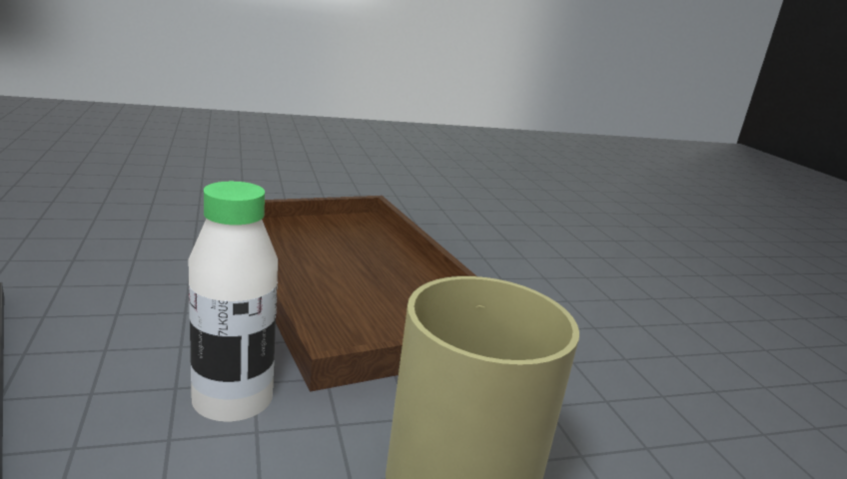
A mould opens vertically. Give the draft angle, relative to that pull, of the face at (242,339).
About 0°.
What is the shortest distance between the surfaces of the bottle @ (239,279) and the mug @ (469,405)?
About 8.0 cm.
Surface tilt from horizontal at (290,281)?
About 0°.
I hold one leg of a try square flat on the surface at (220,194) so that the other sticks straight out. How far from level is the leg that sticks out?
About 88°.
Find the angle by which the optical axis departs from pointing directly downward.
About 68°.
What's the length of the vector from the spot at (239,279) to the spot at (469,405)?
About 13.4 cm.
